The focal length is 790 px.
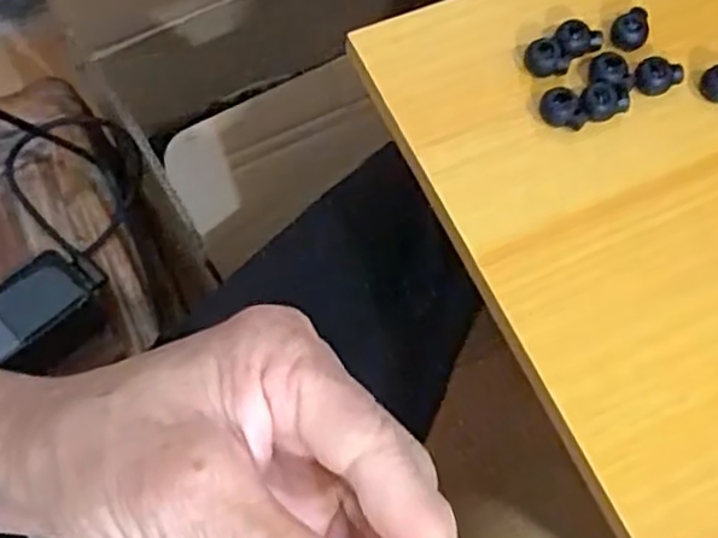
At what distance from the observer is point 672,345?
12.34 inches

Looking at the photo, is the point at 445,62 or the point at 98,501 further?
the point at 445,62

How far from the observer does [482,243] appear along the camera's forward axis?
0.332 meters

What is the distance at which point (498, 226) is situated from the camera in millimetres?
336

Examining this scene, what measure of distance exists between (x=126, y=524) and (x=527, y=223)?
214 millimetres

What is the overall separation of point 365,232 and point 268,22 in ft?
1.445

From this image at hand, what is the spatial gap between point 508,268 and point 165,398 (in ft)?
0.578

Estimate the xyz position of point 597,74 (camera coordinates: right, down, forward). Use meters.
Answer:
(0.111, -0.091, 0.361)

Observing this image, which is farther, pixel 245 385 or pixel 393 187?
pixel 393 187

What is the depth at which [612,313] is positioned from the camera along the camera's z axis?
1.052 feet

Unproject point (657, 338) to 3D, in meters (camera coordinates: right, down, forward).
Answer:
(0.122, 0.028, 0.315)

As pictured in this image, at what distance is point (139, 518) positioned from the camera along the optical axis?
18.1cm

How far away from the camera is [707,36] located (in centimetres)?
37.8

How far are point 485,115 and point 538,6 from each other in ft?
0.234

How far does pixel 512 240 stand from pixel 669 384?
8.6 cm

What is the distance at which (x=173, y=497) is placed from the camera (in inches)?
7.04

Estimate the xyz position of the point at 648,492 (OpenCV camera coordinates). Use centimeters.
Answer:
(10.9, 8.4, 29.1)

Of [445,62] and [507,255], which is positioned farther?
[445,62]

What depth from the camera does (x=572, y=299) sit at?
1.061 ft

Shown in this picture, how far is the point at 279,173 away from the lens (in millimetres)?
652

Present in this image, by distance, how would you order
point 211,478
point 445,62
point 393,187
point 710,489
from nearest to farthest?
point 211,478, point 710,489, point 445,62, point 393,187

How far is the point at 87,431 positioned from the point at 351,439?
0.065 meters

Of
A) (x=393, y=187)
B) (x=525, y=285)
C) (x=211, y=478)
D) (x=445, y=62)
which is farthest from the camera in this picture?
(x=393, y=187)
